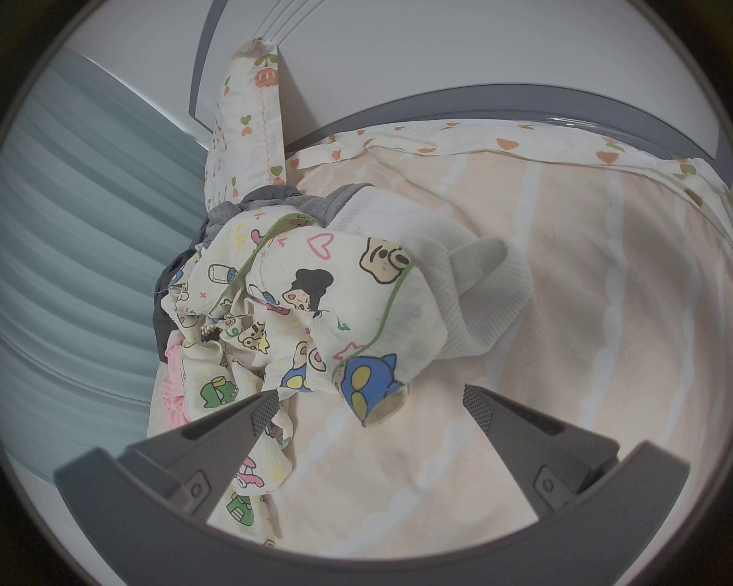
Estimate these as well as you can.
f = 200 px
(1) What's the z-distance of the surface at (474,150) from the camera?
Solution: 6.7 in
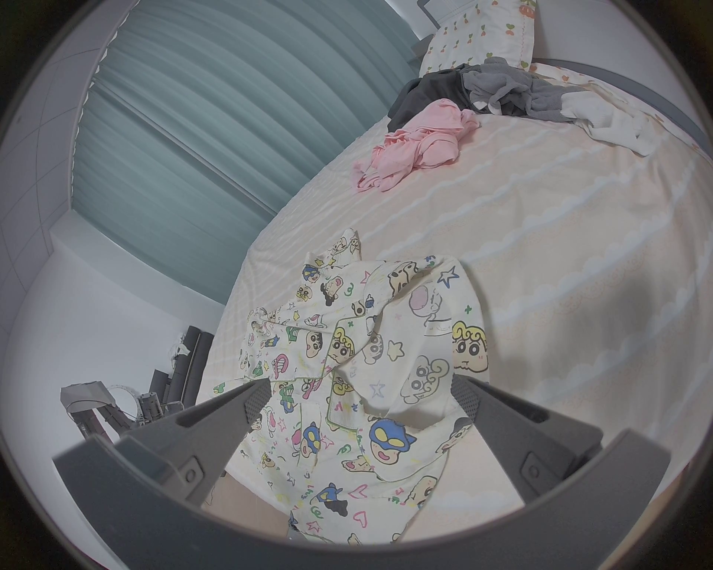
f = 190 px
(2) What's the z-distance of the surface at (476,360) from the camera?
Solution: 5.0 in
